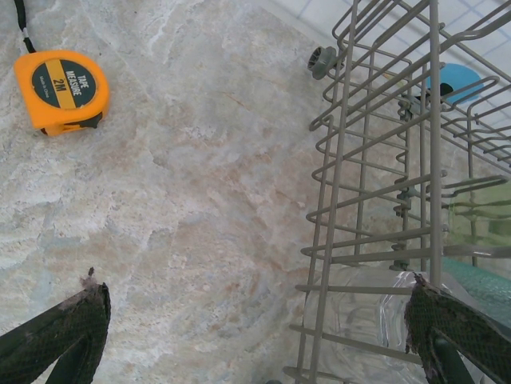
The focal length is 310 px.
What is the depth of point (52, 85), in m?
0.224
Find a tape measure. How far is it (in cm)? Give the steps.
Location: (62, 84)
Edges: (16, 77), (82, 54)
Size in pixels = sqrt((82 - 16)^2 + (77 - 54)^2) = 70 px
Actual size ≈ 4.8 cm
Distance from the camera = focal length * actual size / size in pixels = 310 * 4.8 / 70 = 21.3 cm
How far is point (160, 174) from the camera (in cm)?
26.1
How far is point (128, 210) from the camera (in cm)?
24.3
